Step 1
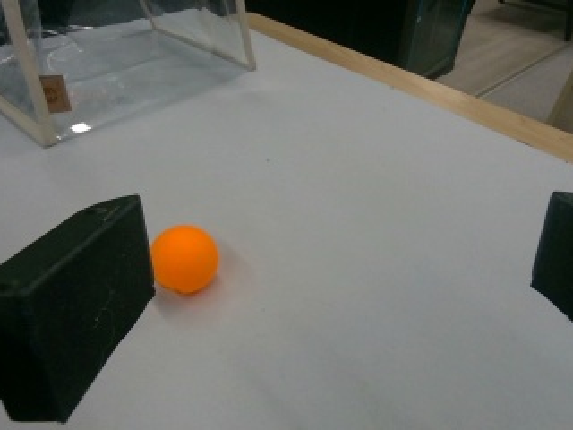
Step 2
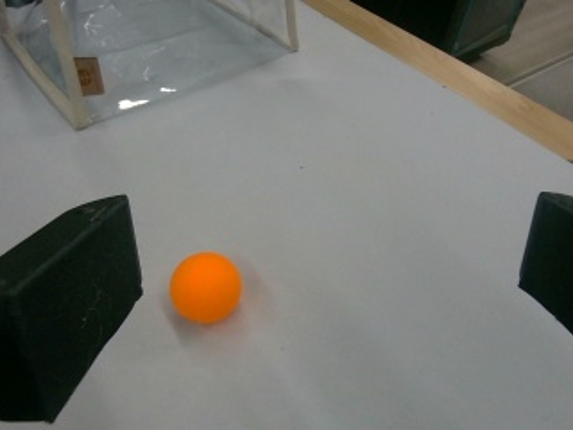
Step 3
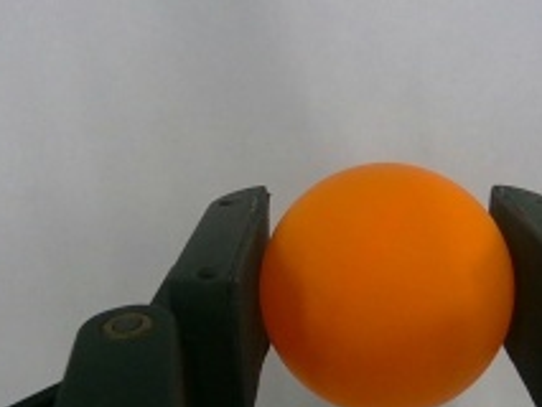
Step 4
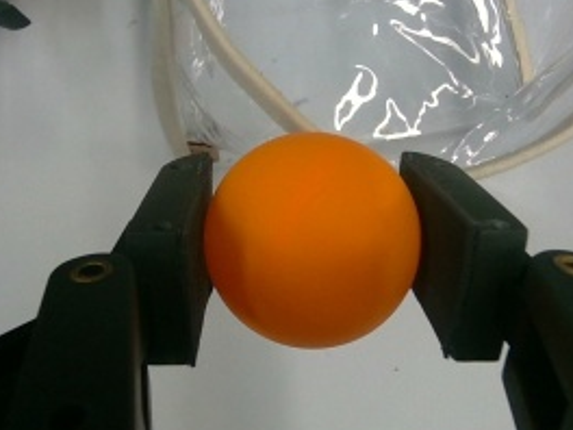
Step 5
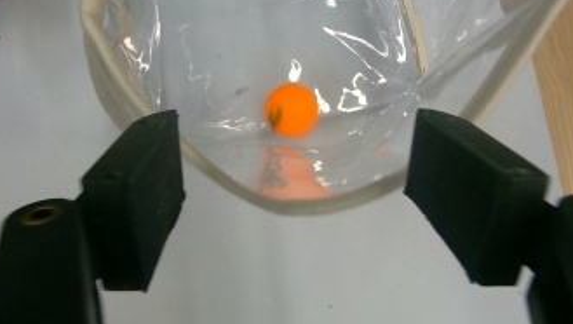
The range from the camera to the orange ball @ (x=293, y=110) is 29.9cm.
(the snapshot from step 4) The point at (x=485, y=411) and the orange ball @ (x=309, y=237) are 28.7cm apart.
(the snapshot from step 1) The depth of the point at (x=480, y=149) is 35.5cm.
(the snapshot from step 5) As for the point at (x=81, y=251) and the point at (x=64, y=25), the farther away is the point at (x=64, y=25).
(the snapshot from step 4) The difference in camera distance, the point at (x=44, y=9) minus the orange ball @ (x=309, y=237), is 26.3cm.
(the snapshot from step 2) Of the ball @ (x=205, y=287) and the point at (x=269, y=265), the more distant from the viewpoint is the point at (x=269, y=265).
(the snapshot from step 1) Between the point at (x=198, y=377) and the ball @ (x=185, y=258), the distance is 6.3cm.
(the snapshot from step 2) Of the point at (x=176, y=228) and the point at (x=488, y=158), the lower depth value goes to the point at (x=176, y=228).
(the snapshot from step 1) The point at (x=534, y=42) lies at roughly 244.3cm from the camera.
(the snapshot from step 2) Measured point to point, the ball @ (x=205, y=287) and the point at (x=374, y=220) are 13.7cm apart.
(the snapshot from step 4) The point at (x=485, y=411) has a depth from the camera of 31.1cm.
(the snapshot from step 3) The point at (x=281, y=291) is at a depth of 8.6cm.
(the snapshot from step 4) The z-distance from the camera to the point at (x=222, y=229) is 9.1cm.
